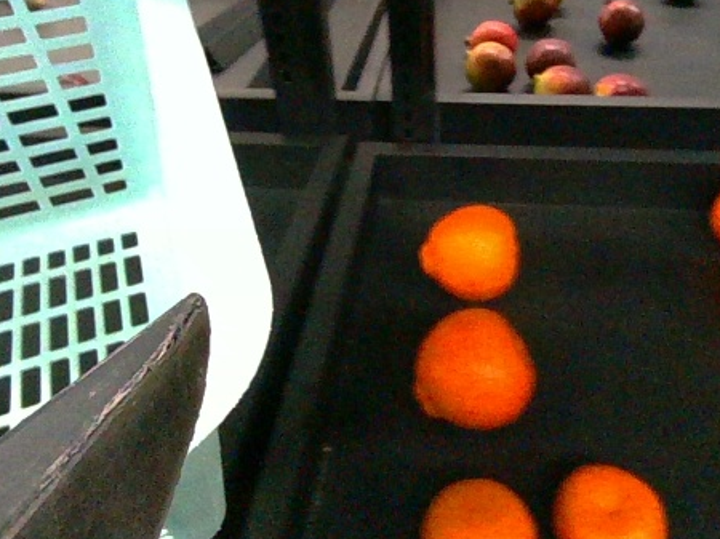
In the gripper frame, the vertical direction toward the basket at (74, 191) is down.
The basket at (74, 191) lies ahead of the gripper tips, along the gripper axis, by 0.25 m.
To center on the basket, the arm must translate left.
